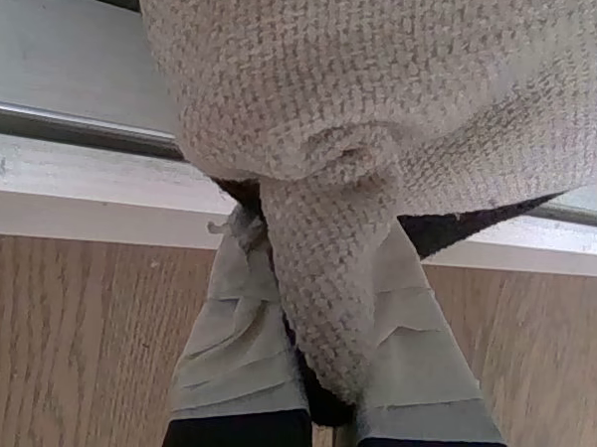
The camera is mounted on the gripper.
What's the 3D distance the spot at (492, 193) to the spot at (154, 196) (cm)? 13.1
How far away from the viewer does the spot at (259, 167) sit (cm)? 10.9
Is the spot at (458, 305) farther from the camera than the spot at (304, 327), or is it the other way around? spot at (458, 305)
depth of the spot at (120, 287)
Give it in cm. 29.5
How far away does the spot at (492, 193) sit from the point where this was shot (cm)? 12.9
